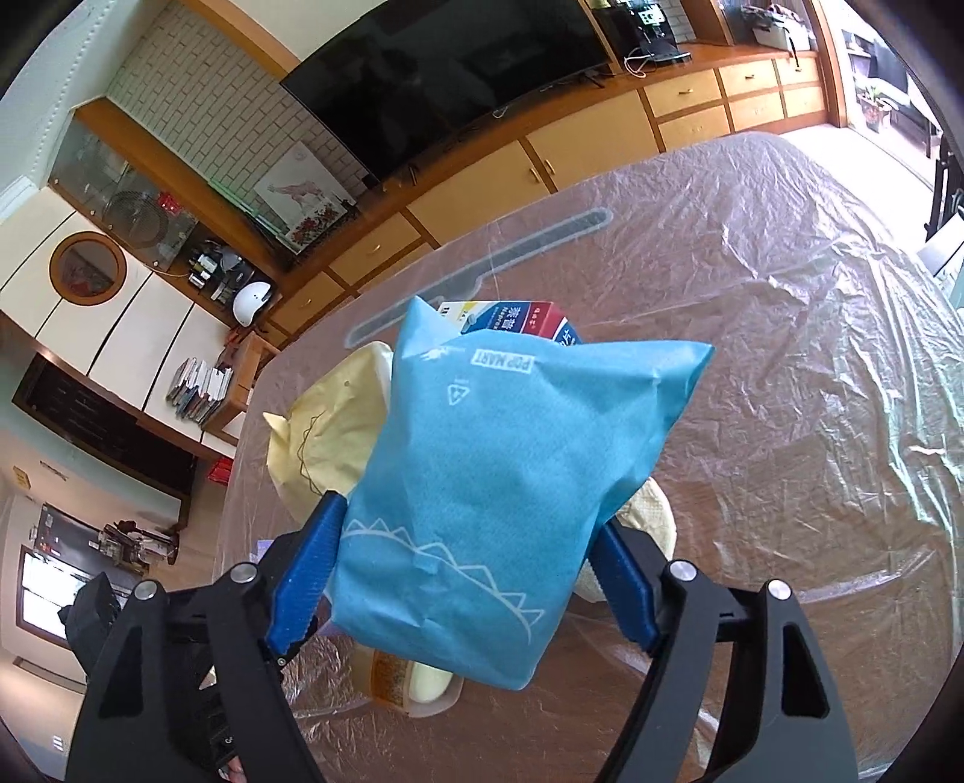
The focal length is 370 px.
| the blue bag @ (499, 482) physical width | 6cm |
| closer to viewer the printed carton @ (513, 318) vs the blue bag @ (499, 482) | the blue bag |
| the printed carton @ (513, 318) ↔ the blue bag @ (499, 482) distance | 11cm |
